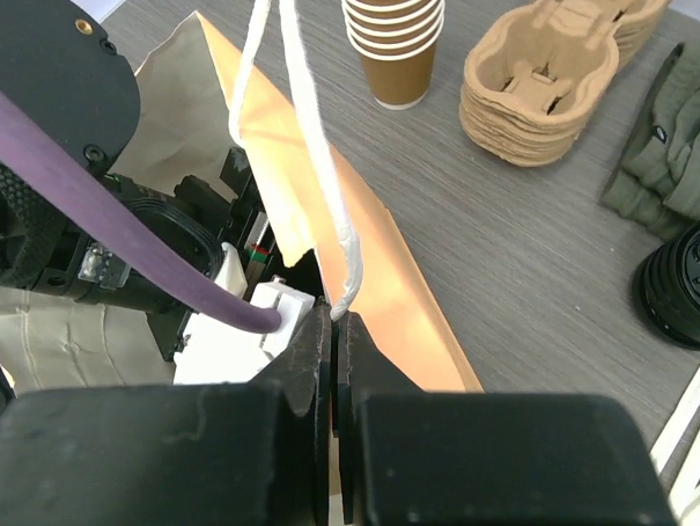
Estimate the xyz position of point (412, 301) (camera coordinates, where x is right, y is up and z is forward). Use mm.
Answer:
(25, -16, 181)

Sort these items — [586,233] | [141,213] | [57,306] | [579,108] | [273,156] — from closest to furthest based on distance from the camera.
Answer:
[273,156], [141,213], [57,306], [579,108], [586,233]

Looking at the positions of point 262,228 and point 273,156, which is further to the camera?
point 262,228

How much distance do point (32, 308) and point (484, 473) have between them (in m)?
0.267

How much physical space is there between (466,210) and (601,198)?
0.391 feet

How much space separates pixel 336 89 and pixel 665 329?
15.51 inches

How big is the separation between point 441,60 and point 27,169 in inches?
19.80

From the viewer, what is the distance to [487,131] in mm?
389

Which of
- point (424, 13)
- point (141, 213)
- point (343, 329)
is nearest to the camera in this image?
point (343, 329)

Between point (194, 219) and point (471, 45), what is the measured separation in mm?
415

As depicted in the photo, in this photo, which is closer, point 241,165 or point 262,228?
point 262,228

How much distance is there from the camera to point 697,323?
12.49 inches

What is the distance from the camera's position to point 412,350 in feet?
0.556

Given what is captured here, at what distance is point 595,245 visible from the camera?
1.342 feet

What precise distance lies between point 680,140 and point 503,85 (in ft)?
0.498

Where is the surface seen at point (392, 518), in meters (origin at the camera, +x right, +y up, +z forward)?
(0.003, -0.017, 0.030)

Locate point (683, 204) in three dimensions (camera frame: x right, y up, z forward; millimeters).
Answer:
(264, 46, 358)

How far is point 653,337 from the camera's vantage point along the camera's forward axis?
1.235 ft

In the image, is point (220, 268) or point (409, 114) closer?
point (220, 268)

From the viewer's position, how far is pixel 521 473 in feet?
0.102

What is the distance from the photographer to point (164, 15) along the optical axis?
1.952ft

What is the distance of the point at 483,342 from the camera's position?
1.302 ft

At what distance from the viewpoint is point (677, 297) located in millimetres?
320
